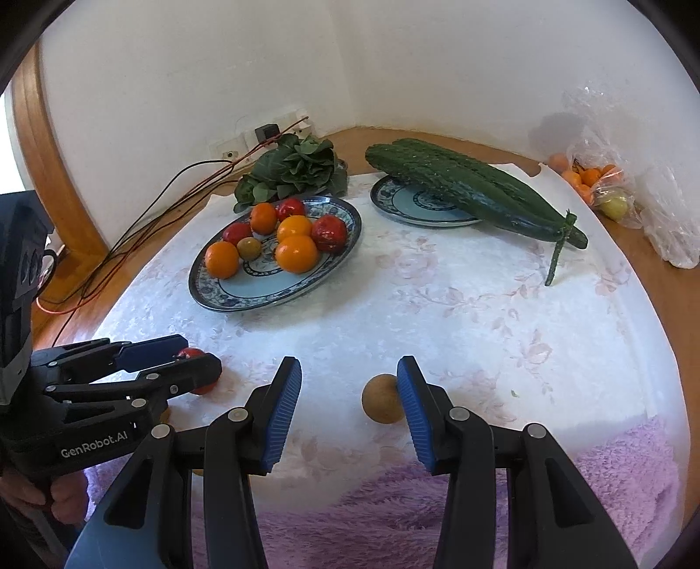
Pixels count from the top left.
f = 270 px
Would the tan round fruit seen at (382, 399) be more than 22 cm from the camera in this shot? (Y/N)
N
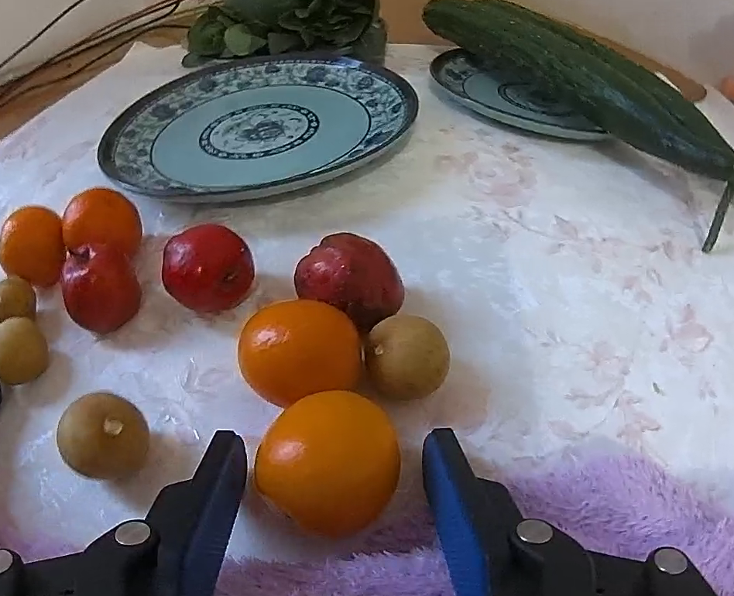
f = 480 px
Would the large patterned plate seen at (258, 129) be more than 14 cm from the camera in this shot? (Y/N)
Y
